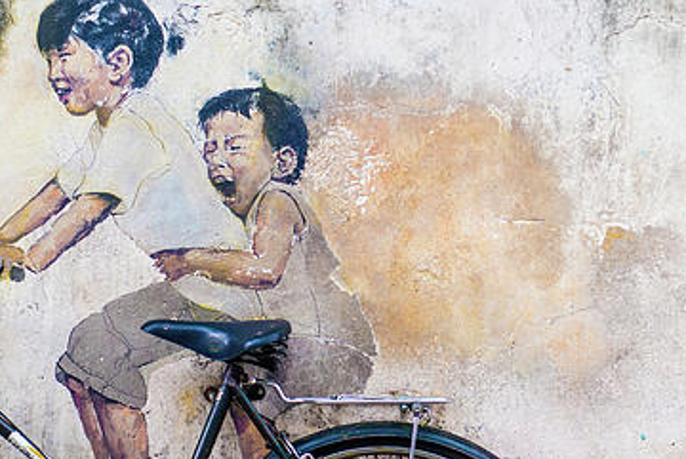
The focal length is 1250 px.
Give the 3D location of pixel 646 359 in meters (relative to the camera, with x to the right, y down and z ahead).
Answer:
(0.89, 0.38, 3.70)

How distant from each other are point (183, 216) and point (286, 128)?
39 cm

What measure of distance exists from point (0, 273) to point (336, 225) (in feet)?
3.17

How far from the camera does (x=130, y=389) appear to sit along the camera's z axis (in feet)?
11.7

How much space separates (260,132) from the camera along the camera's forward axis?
359 centimetres

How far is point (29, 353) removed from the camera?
353 centimetres

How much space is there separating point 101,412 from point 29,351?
272 mm

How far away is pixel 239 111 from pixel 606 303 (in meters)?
1.21

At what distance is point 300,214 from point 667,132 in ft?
3.61

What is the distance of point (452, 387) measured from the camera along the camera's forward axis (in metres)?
3.64

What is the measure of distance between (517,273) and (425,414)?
19.3 inches

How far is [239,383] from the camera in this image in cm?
343

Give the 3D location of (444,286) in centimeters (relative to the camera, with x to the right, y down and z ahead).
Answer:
(29, 17, 364)

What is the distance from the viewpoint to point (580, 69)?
3702 mm

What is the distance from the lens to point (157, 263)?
11.7 feet

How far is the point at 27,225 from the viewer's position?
11.6 feet

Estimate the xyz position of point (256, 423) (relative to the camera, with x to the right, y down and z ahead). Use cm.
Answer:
(-24, 54, 342)

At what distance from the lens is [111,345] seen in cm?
355
